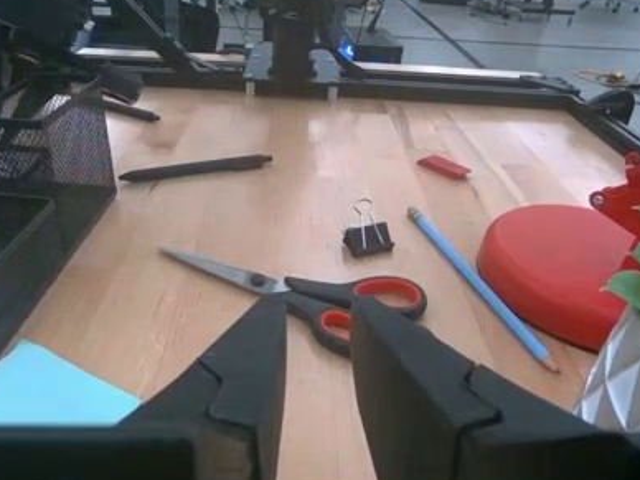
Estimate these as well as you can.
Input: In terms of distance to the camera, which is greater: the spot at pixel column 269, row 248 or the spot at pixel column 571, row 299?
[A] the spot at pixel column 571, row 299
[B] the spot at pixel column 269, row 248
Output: B
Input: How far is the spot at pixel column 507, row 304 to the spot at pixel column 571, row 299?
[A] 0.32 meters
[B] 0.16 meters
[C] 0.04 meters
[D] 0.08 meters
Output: C
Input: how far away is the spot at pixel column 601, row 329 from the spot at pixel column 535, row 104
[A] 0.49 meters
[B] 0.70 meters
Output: A
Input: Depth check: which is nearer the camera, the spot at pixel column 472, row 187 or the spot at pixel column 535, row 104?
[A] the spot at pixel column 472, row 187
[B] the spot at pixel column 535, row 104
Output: A
